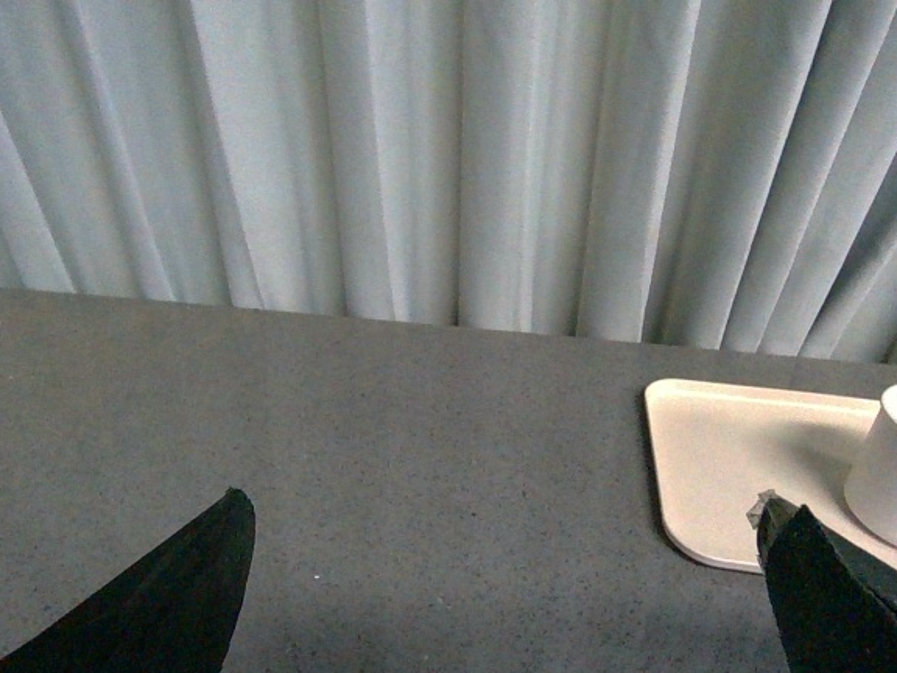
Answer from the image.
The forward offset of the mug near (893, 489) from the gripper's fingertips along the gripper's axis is 241 millimetres.
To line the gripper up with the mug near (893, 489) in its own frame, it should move 290 millimetres right and 197 millimetres down.
